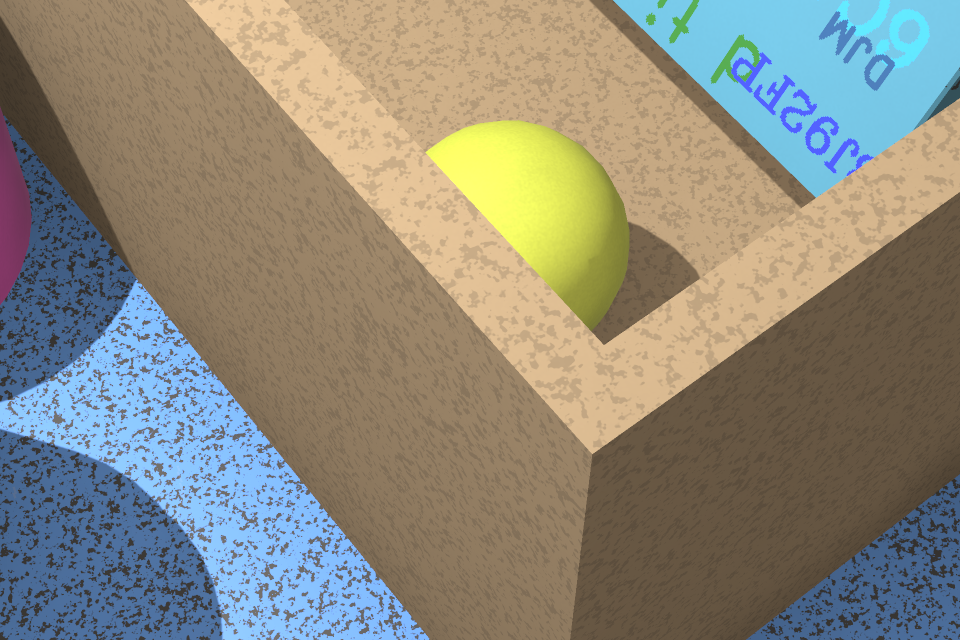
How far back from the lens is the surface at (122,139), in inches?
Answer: 17.9 in
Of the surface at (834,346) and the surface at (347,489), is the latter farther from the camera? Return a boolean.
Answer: true
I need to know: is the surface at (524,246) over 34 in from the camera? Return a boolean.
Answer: false
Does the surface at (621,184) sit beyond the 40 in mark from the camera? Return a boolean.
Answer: false
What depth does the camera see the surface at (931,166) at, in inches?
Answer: 13.4 in
